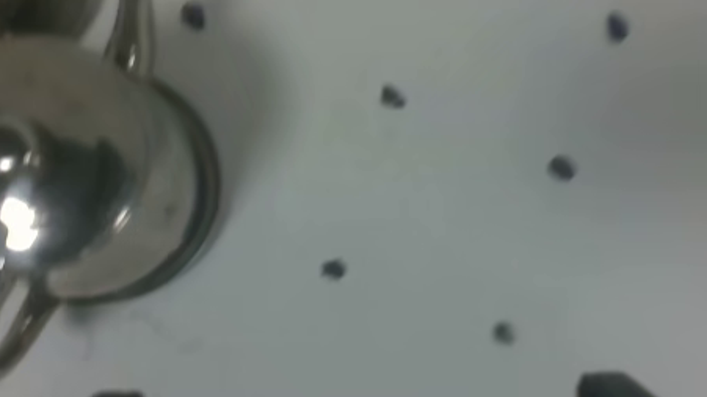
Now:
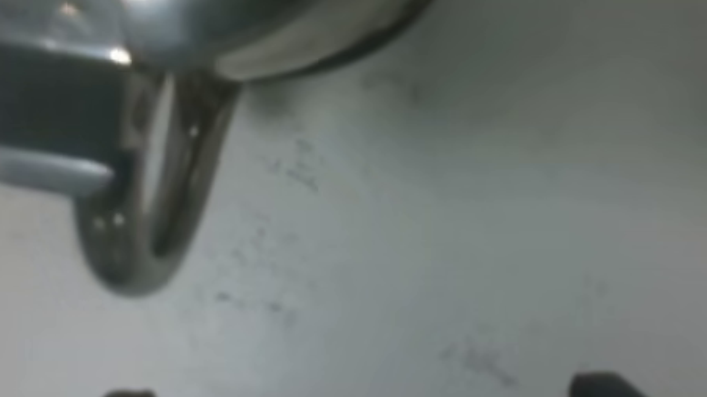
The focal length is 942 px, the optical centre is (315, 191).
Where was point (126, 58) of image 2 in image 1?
[1, 267]
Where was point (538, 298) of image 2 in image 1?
out of view
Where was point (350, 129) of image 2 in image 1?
[118, 340]
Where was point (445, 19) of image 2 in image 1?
[179, 292]
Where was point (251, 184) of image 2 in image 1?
[58, 361]
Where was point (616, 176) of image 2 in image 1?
[249, 390]
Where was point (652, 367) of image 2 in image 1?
out of view
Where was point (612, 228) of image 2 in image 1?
out of view
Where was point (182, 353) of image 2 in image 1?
out of view
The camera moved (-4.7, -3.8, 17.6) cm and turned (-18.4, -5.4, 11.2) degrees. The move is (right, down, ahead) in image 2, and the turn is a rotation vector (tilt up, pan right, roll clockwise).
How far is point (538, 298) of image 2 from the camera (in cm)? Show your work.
Same point in image 1: out of view, so can't triangulate
Depth by eye ≈ 19.6 cm
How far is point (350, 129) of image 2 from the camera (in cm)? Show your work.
Same point in image 1: (118, 340)
Lens distortion: small
Corrected for the turn = (118, 340) rotated by (18.4, 5.4, -11.2) degrees = (212, 63)
Parallax in x = 212 - 350 = -138 px
Pixels from centre = 212 - 315 = -103 px
Depth = (focal length · move right - pixels from centre · move ahead) / parallax = (942 · (-4.7) - (-103) · 17.6) / (-138) = (-4427.4 - (-1812.8)) / (-138) = -2614.6 / (-138) = 18.9 cm
